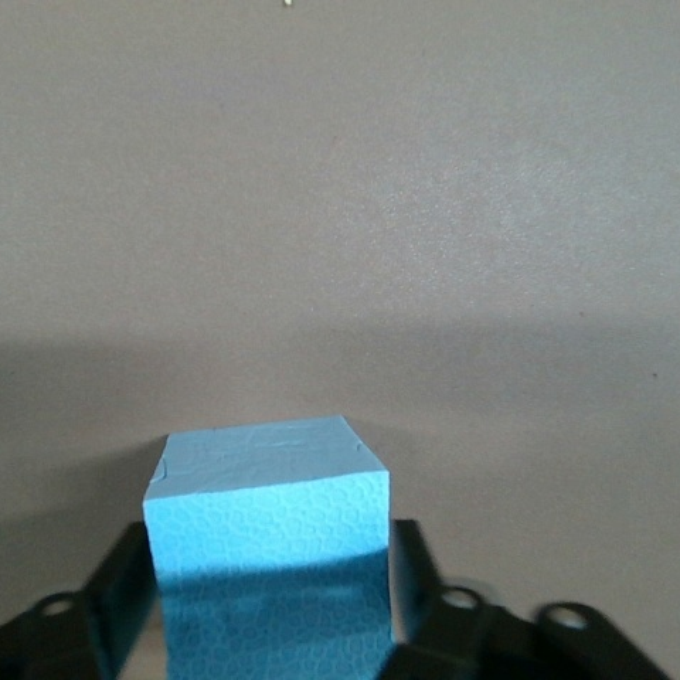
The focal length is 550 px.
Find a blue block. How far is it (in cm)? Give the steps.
Pixel: (268, 516)
Edge pixels: (151, 551), (386, 547)
Apparent size = √((386 − 151)² + (551 − 547)²) = 235 px
Real size ≈ 5.6 cm
Distance = focal length × real size / apparent size = 550 × 5.6 / 235 = 13.1 cm
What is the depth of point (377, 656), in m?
0.135
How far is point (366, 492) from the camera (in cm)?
13.2
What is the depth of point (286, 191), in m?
0.179
